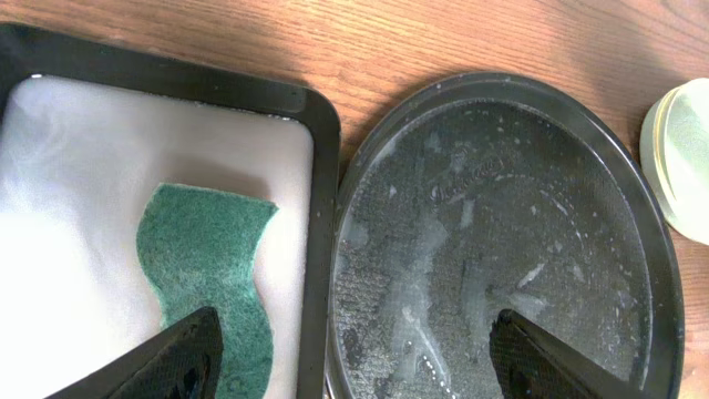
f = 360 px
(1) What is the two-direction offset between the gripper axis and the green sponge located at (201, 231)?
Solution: 3.2 inches to the left and 1.0 inches down
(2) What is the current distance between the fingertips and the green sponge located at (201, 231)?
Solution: approximately 4.8 inches
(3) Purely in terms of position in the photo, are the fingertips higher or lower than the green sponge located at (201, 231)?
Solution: lower
